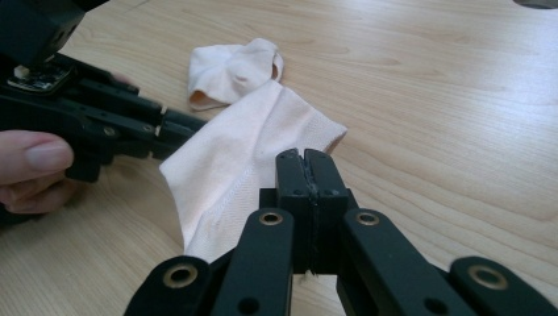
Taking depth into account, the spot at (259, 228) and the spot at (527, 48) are 309 mm apart.
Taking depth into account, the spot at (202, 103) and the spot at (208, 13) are 196 mm apart.
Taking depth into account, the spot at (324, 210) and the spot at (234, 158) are 79 mm apart.
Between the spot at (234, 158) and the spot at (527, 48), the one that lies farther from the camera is the spot at (527, 48).
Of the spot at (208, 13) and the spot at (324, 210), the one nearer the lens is the spot at (324, 210).
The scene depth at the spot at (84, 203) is 208 mm.
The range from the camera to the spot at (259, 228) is 67 mm.
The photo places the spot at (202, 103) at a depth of 252 mm.
